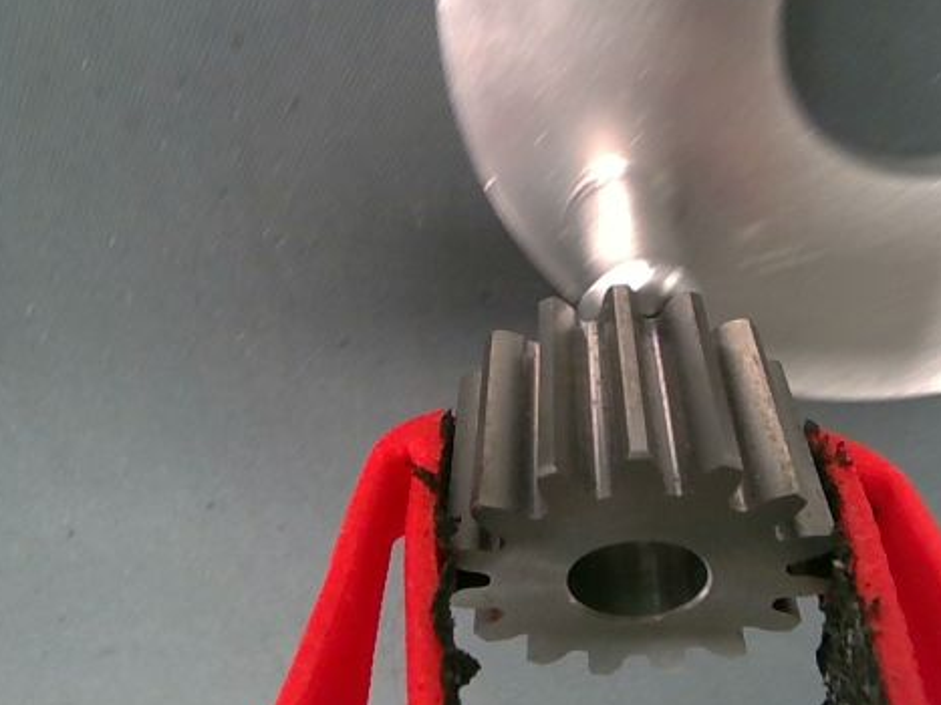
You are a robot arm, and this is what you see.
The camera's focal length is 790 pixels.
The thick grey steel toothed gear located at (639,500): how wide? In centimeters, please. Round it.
4 cm
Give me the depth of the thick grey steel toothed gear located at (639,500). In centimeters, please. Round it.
8 cm
